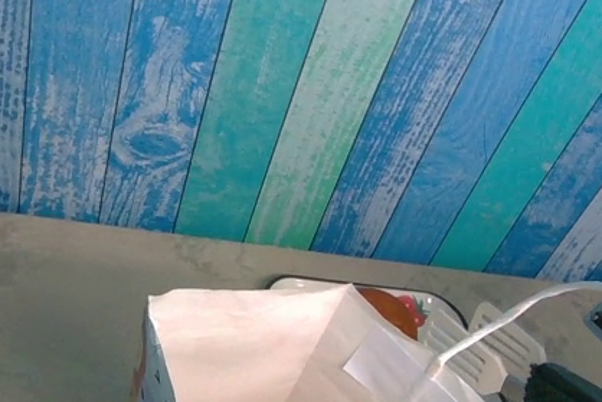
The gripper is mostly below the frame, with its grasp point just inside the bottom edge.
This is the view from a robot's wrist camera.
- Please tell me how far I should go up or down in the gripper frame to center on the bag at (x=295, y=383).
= down 204 mm
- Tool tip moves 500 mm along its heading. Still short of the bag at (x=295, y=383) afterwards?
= nope
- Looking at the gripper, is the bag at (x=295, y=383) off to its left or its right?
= right
